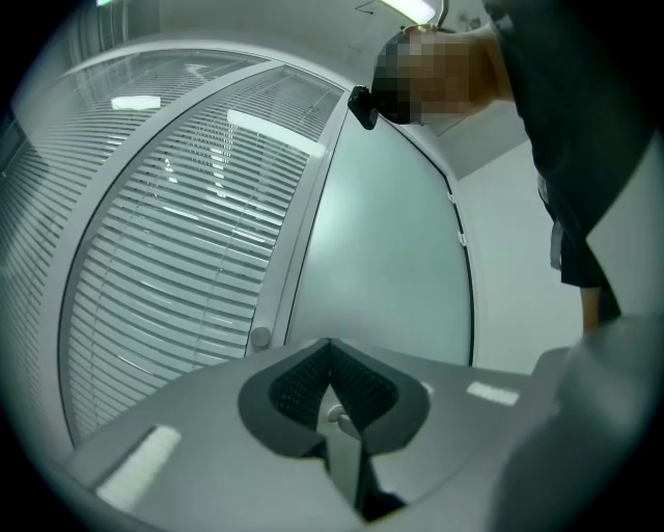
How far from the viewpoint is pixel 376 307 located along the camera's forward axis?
34.6 cm

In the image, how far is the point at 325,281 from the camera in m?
0.30

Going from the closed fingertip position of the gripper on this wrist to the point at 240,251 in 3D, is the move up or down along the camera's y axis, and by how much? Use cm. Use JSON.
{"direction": "up", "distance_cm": 7.4}

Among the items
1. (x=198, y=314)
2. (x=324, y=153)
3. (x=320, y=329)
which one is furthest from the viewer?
(x=324, y=153)

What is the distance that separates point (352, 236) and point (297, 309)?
20.2 centimetres

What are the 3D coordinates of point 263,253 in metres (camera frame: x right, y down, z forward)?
(-0.121, -0.020, 0.261)

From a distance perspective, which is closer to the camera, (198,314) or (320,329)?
(198,314)

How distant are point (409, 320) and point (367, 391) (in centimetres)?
38.1

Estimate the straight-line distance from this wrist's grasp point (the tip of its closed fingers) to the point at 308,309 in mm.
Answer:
178

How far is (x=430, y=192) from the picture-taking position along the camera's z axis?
0.63 m

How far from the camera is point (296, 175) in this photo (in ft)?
1.07

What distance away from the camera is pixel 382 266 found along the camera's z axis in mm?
381

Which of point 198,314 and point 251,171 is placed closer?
point 198,314

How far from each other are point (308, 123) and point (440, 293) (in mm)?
714

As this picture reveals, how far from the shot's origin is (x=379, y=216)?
41.9cm

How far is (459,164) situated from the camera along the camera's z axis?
878 millimetres

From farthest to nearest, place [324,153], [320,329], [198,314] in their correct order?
[324,153] > [320,329] > [198,314]

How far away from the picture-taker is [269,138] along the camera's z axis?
12.36 inches

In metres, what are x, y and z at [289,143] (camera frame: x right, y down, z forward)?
(-0.109, -0.311, 0.340)

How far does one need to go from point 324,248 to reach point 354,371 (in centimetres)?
26.0

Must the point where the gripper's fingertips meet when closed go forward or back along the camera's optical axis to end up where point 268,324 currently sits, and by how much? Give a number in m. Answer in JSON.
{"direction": "forward", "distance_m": 0.124}

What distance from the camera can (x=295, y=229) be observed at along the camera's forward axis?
298mm

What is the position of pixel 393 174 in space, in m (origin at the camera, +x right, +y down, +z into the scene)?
(0.231, -0.338, 0.517)

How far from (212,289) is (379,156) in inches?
25.50

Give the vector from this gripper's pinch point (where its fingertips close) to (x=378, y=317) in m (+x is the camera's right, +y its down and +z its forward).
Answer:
(0.098, 0.070, 0.233)

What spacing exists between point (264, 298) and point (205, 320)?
100 millimetres

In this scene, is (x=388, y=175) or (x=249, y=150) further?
(x=388, y=175)
